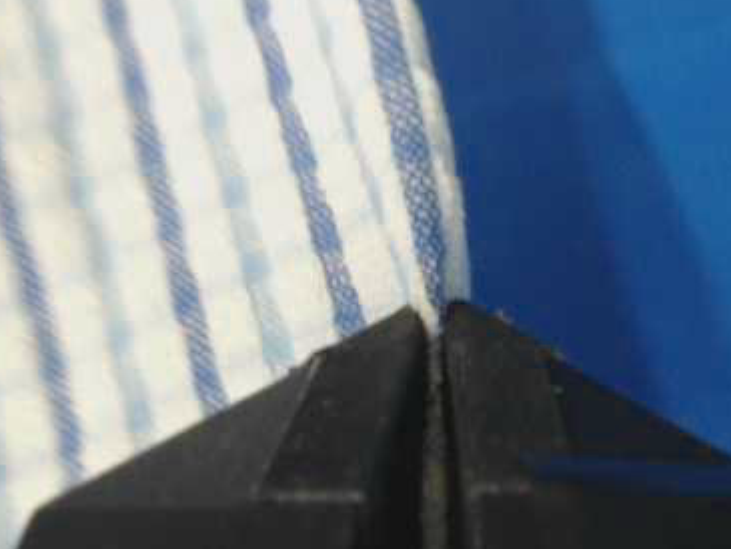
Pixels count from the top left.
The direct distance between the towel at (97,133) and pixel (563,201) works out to 7.3 centimetres.
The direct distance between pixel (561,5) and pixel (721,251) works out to 4.9 centimetres.
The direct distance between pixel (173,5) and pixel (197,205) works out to 3.0 centimetres.
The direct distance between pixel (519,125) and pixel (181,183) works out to 5.7 centimetres.
